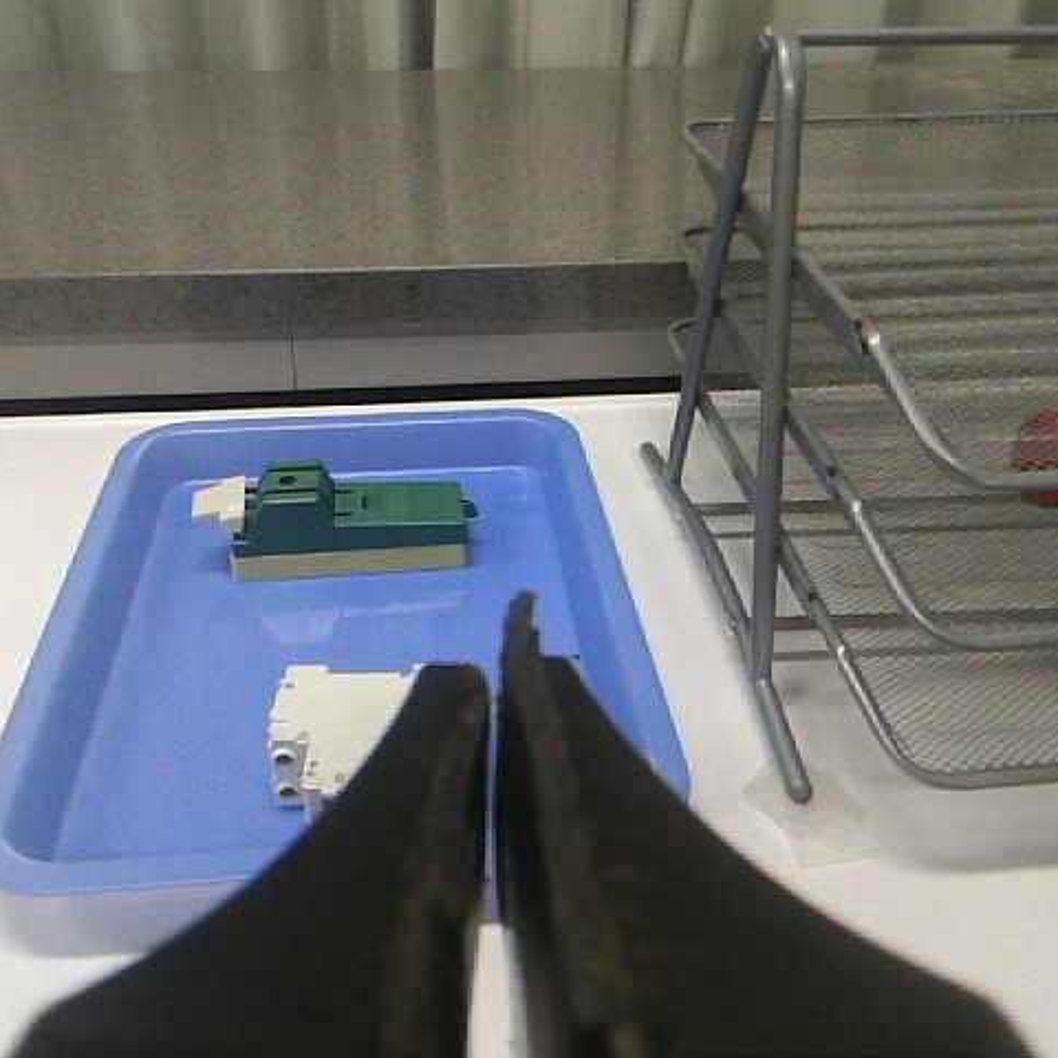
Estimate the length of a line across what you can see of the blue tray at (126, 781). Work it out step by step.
Actual span ≈ 26.5 cm
Opposite edges: (23, 688), (620, 571)
Apparent span = sqrt((620 - 23)^2 + (688 - 571)^2) = 608 px
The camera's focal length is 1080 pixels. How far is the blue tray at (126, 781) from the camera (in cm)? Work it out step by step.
Distance = focal length * actual span / apparent span = 1080 * 26.5 / 608 = 47.1 cm
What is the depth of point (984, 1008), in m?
0.061
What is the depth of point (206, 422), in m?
0.642
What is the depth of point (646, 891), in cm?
7.2
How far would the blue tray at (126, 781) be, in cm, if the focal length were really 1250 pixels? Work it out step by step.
Distance = focal length * actual span / apparent span = 1250 * 26.5 / 608 = 54.5 cm
